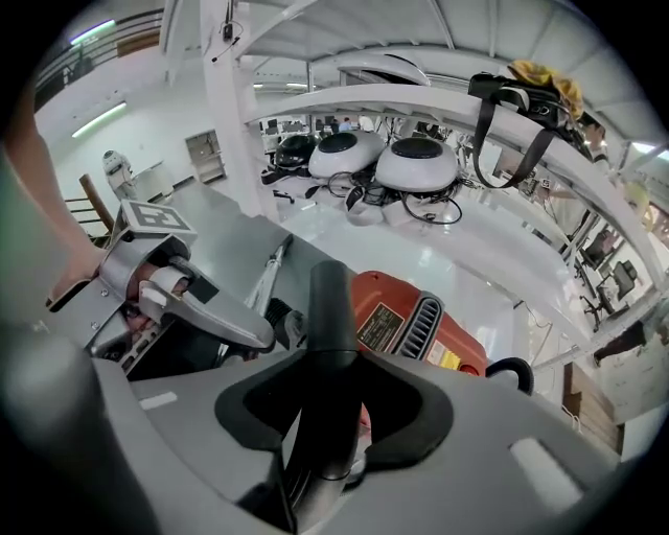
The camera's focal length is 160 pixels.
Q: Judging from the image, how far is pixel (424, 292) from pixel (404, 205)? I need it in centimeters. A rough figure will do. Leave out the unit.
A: 38
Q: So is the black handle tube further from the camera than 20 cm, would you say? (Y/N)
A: N
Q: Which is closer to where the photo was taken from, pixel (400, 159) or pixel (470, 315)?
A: pixel (400, 159)
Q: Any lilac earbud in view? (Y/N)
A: N
